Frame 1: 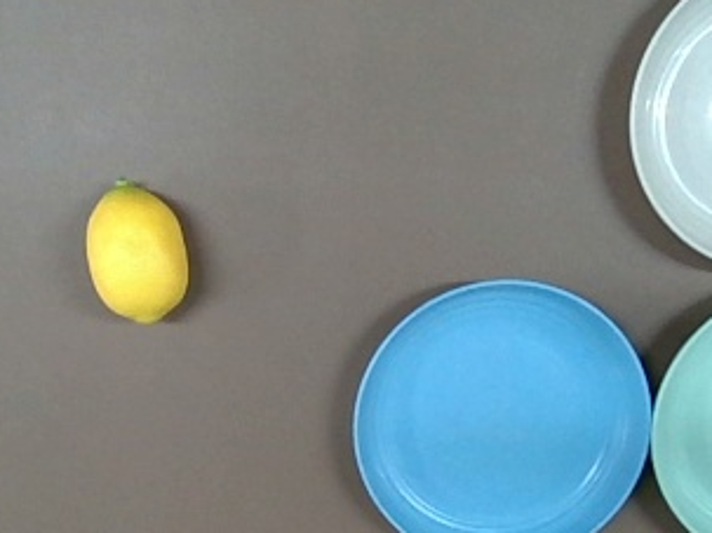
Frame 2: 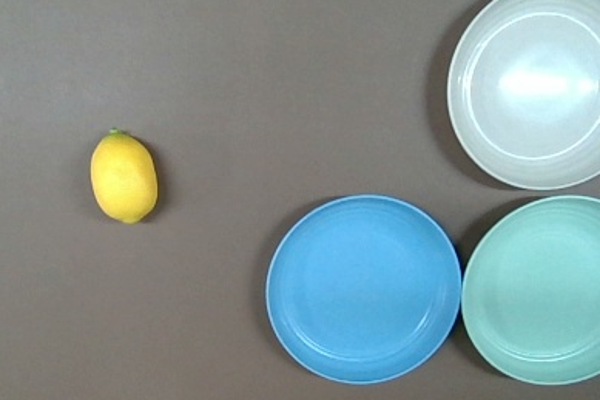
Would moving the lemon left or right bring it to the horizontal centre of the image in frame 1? right
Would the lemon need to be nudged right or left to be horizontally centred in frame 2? right
